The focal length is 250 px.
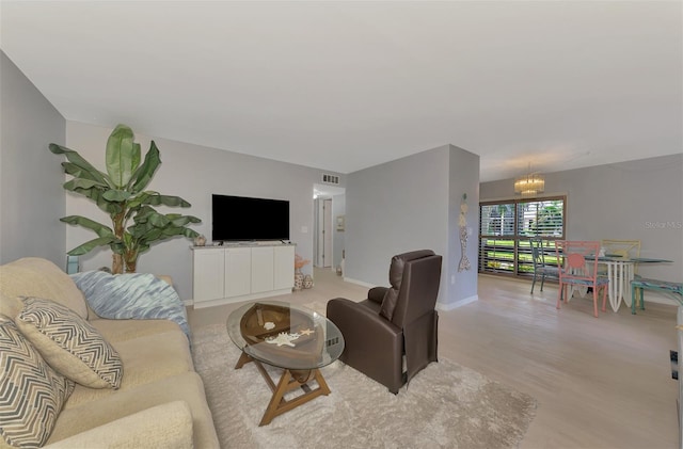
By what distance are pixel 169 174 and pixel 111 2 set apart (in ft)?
8.41

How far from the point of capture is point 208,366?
2.08 m

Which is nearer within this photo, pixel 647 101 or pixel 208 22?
pixel 208 22

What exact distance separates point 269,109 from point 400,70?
140 cm

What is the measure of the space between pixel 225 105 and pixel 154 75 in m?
0.62

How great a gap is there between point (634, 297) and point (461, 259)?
2420mm

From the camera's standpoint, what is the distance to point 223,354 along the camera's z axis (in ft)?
7.45

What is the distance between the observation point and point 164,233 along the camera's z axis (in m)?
3.04

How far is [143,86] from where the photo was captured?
227 centimetres

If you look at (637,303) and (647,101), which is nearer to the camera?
(647,101)

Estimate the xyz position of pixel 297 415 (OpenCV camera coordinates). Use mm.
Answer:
(-274, 1183, 1556)

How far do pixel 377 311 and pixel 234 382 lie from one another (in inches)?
47.5

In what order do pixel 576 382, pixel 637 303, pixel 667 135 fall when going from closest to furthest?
pixel 576 382 → pixel 667 135 → pixel 637 303

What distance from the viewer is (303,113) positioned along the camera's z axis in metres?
2.75

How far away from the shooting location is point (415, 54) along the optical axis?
1.80 m

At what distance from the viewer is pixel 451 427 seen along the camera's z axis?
1487mm

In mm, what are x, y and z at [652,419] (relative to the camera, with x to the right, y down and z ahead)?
(1957, 1229, 1581)

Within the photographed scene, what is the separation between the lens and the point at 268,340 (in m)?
1.76

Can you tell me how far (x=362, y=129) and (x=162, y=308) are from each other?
2.80 metres

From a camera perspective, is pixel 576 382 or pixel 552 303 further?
pixel 552 303

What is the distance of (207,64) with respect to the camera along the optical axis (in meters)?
1.95

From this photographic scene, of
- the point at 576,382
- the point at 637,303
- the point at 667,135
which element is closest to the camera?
the point at 576,382

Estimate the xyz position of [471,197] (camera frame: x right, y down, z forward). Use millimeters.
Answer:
(2096, -431, 4062)
